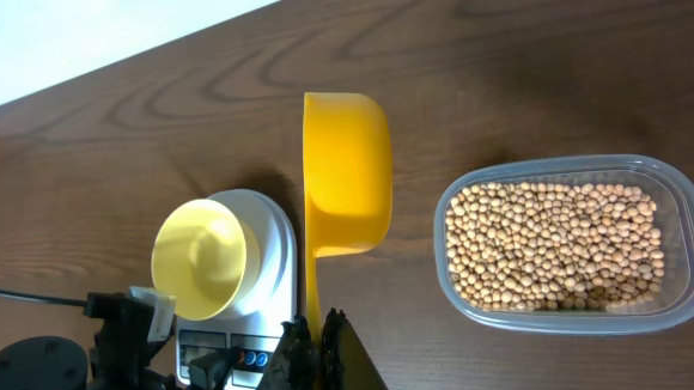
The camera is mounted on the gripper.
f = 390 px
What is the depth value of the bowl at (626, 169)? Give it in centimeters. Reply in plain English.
Looks like 26.2 cm.
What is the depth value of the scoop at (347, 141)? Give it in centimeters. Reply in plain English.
Looks like 10.8 cm.
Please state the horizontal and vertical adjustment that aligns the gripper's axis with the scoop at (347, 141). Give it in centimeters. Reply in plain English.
Adjust 1.1 cm to the right and 4.4 cm up.
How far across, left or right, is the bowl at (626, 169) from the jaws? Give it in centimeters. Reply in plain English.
Probably 21.6 cm to the right.
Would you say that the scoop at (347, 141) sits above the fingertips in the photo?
Yes.
